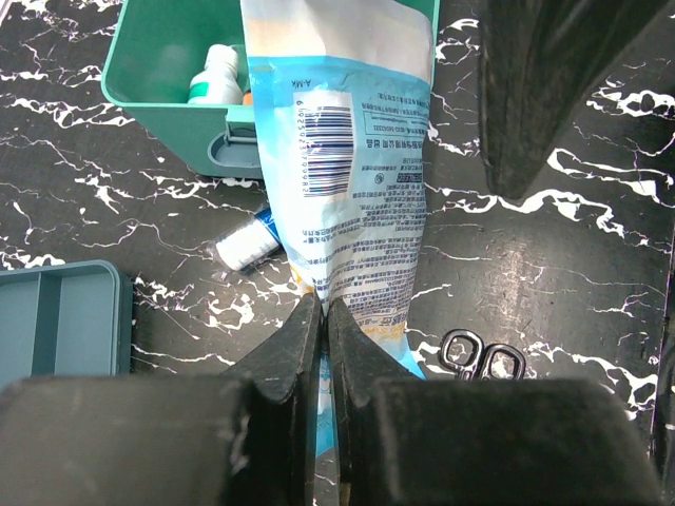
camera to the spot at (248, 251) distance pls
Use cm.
33.1
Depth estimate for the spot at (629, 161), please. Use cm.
33.4
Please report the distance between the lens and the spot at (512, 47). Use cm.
7.8
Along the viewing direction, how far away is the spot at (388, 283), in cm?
15.3
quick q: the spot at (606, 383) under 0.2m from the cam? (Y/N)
N
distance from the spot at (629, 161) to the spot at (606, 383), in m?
0.178
